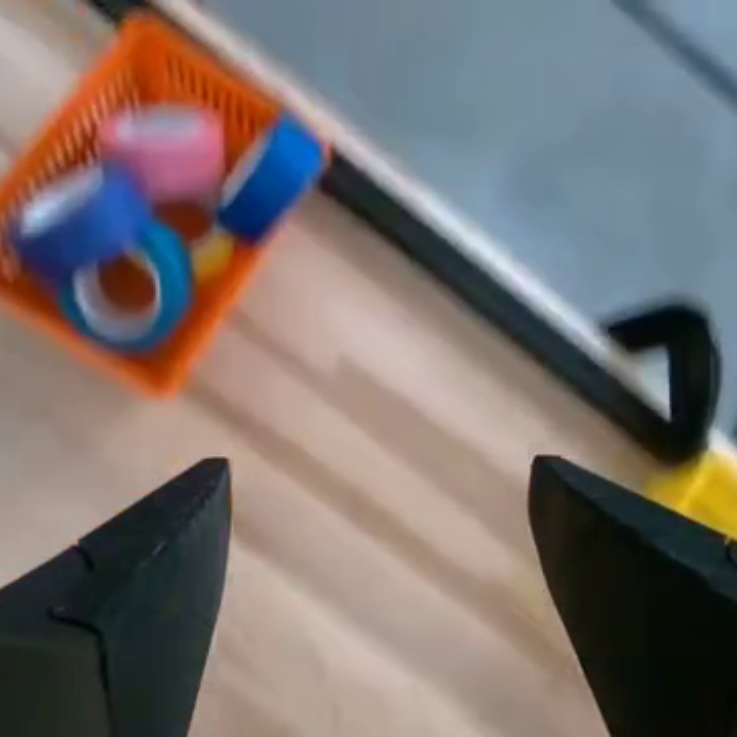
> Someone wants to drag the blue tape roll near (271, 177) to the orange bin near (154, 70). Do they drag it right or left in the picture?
left
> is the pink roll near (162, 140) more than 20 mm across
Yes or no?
yes
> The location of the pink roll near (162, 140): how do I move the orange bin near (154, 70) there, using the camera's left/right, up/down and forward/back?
10 mm right, 42 mm down, 21 mm back
